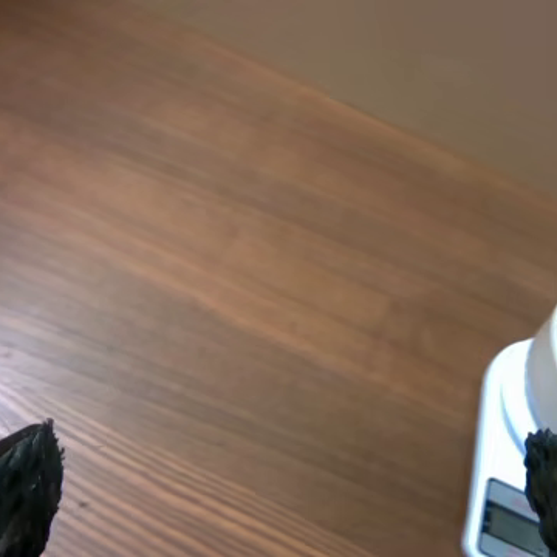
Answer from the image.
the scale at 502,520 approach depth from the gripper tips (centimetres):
18.2
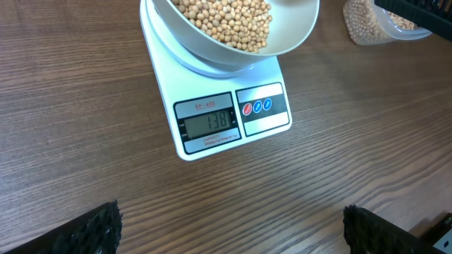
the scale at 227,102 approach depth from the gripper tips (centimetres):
18.6
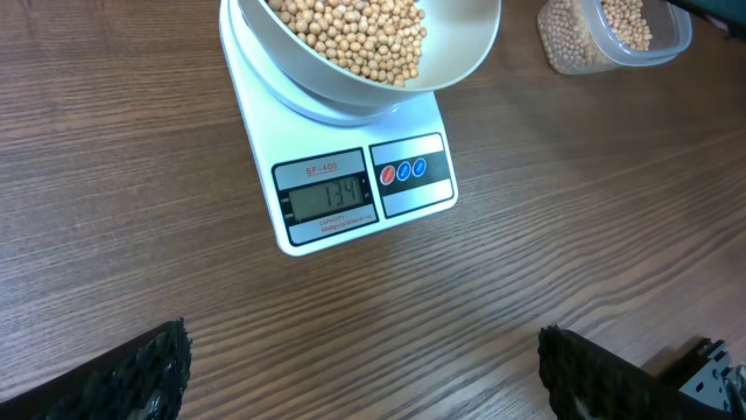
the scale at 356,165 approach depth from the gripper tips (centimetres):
18.6
